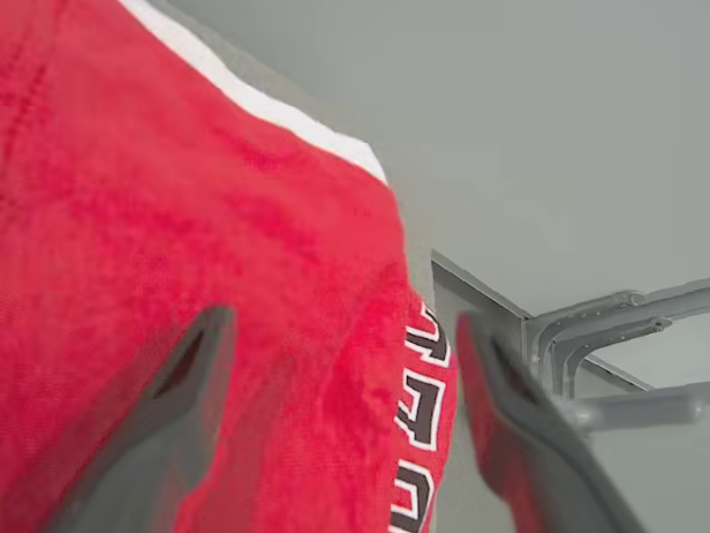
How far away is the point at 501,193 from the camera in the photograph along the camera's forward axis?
67.9cm

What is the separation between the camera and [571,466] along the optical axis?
71 millimetres

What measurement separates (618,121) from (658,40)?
0.301ft

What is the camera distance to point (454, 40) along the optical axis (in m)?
0.514

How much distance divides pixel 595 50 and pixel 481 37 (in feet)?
0.337

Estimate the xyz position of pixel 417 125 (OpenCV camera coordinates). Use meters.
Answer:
(0.065, -0.149, 0.600)

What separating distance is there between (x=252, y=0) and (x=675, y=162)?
45.7 cm

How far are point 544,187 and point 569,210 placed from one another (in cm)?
5.4

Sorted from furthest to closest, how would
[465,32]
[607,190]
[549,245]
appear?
[549,245]
[607,190]
[465,32]

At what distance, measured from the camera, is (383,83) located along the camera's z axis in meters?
0.560

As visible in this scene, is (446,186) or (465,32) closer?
(465,32)

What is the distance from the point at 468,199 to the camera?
69.6cm

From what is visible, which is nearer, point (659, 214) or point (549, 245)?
point (659, 214)

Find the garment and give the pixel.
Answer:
(76,231)

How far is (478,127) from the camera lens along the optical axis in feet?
1.956

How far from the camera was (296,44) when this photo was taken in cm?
52.8

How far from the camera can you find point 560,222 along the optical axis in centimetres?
70.9

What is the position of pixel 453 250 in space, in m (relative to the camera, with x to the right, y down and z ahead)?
(0.137, -0.023, 0.792)
